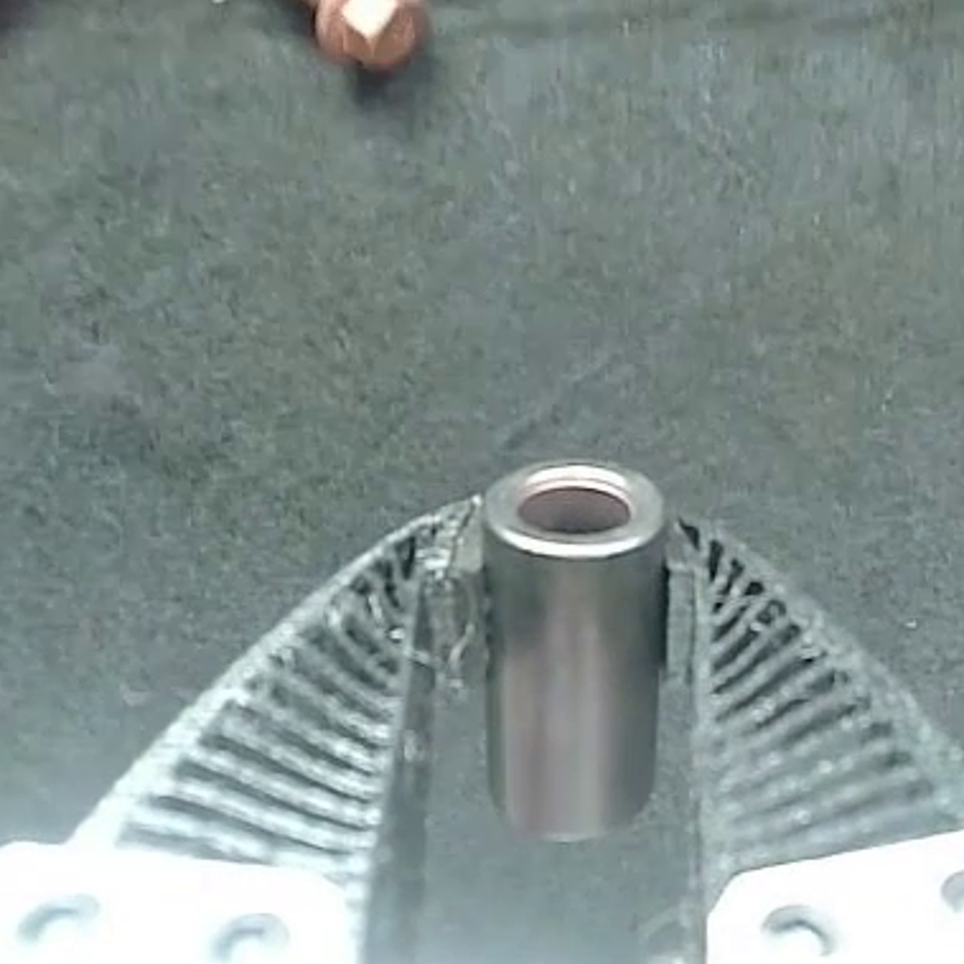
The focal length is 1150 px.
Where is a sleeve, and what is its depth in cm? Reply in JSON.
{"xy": [573, 695], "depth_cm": 12.0}
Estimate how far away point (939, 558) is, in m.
0.196
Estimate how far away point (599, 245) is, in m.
0.207
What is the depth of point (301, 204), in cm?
21.1
